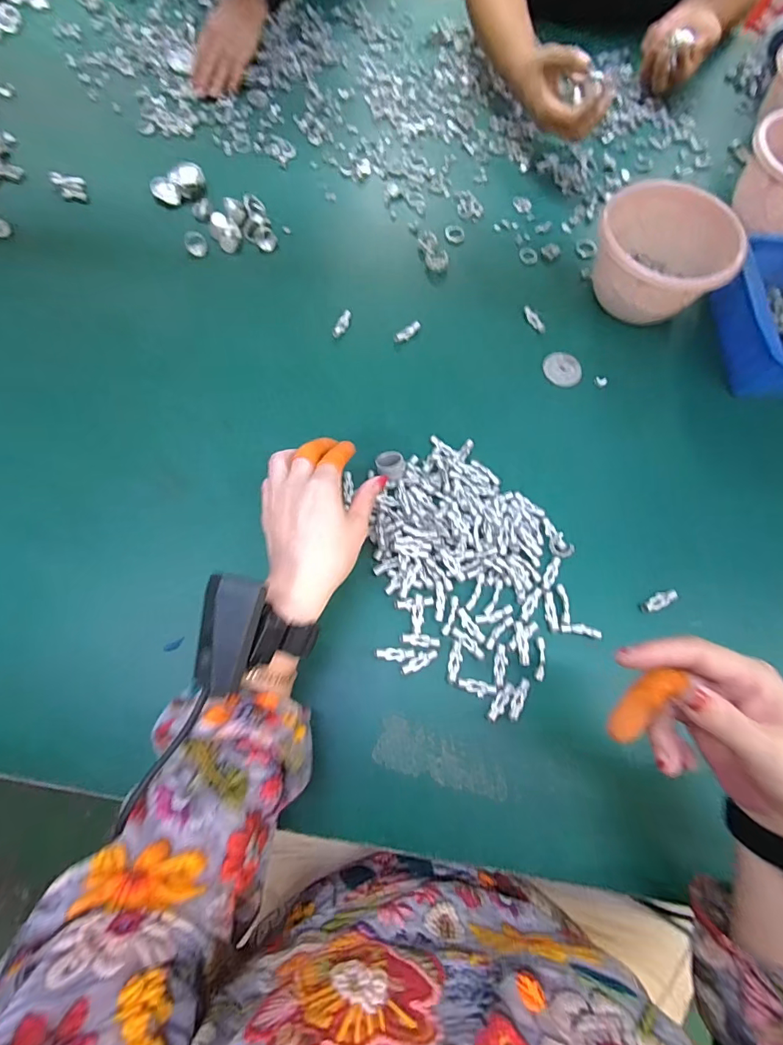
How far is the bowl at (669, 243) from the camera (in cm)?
52.1
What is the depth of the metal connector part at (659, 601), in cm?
43.2
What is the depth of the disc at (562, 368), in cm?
52.6
